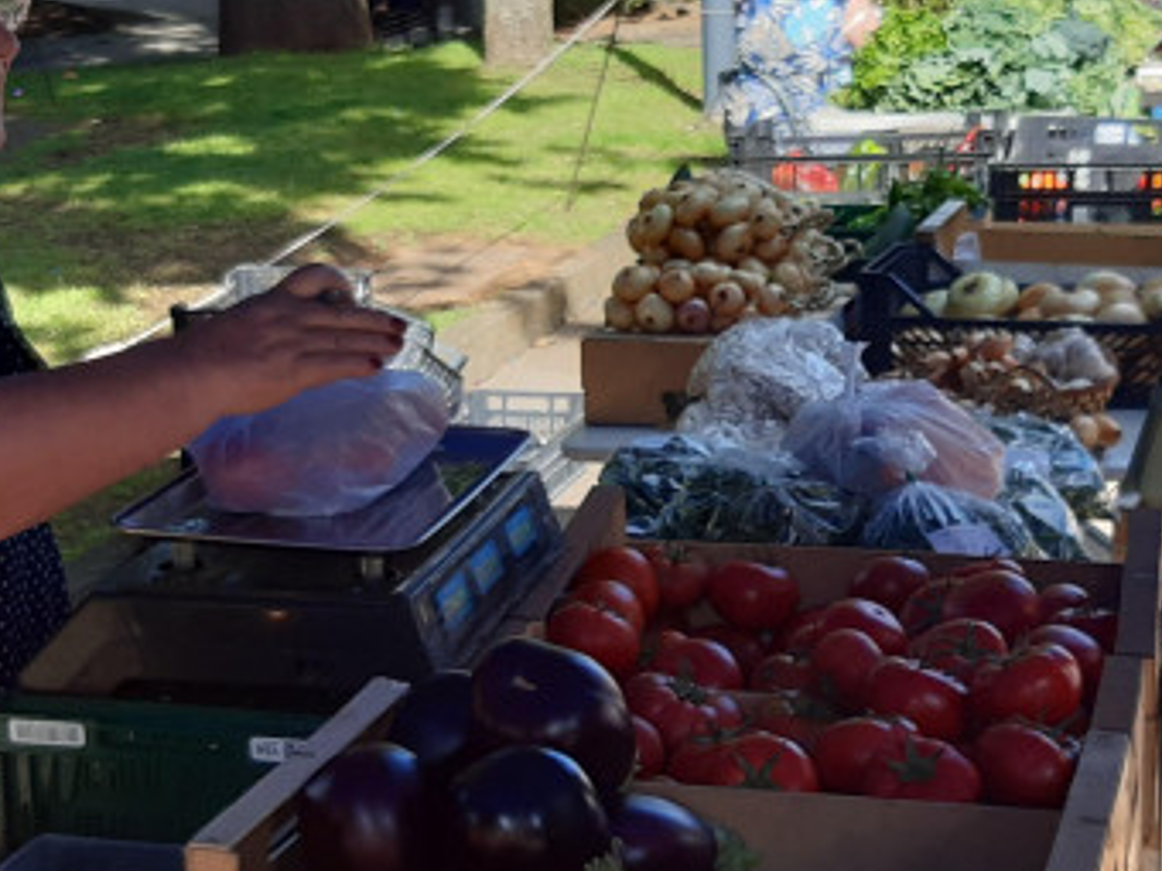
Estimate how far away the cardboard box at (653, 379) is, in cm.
534.8
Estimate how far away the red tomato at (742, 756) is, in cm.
246.1
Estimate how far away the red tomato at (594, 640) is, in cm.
280.1
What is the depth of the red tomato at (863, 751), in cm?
247.9
